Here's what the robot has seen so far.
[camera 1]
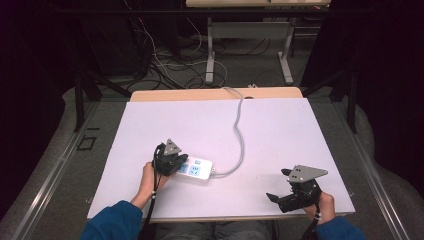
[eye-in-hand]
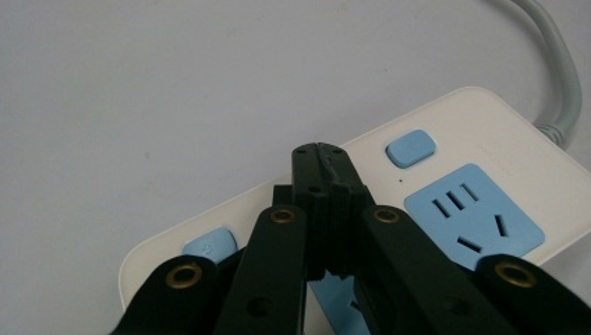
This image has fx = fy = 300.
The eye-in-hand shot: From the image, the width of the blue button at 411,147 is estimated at 1 cm.
